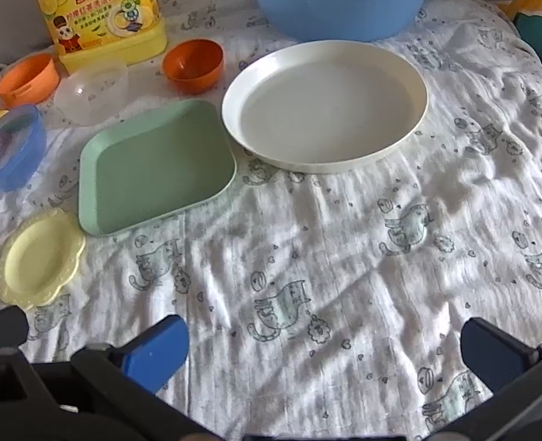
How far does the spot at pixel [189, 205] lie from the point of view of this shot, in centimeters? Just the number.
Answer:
33.7
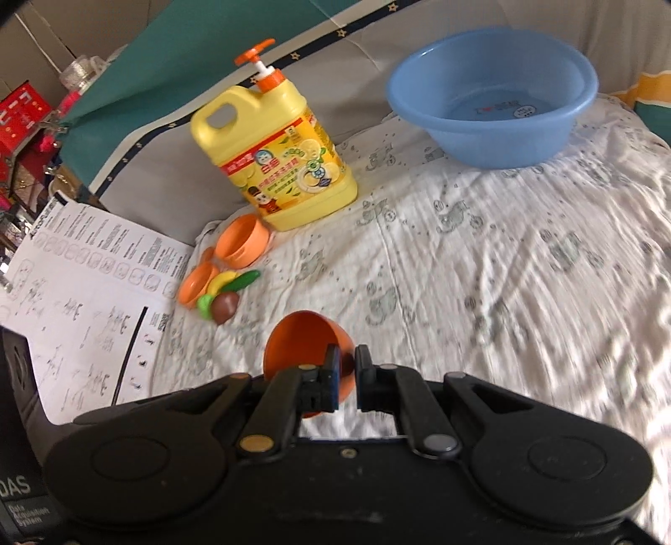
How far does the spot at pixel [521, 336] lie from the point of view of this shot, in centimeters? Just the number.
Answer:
22.3
